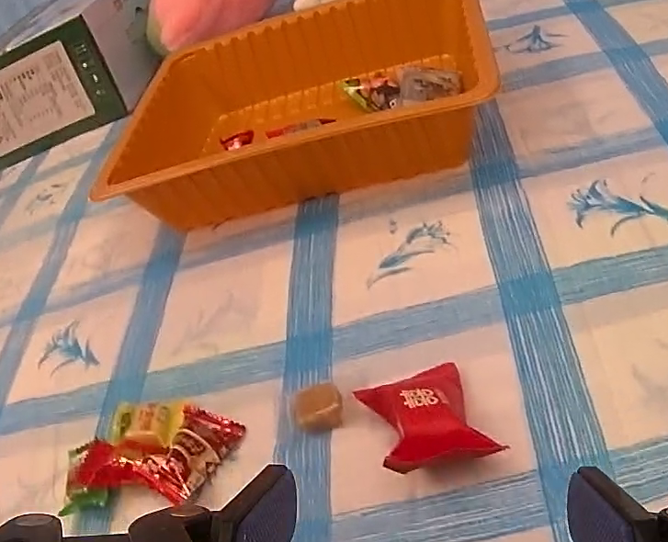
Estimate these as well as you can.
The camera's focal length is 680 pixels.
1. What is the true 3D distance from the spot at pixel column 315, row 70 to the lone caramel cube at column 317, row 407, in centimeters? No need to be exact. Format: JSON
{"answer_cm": 35}
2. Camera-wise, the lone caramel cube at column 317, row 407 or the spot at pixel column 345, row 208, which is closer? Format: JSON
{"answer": "lone caramel cube at column 317, row 407"}
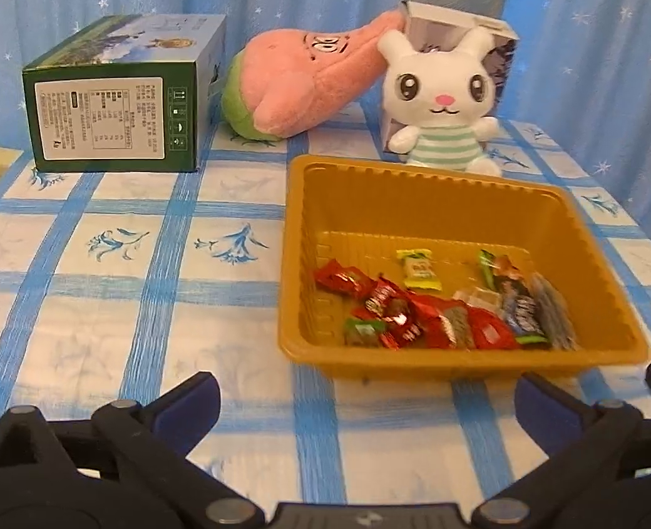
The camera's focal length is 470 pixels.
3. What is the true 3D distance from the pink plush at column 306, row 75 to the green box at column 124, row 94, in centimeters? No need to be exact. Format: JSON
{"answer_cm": 21}
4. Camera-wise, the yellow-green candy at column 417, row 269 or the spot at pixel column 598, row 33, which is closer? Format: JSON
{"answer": "yellow-green candy at column 417, row 269"}
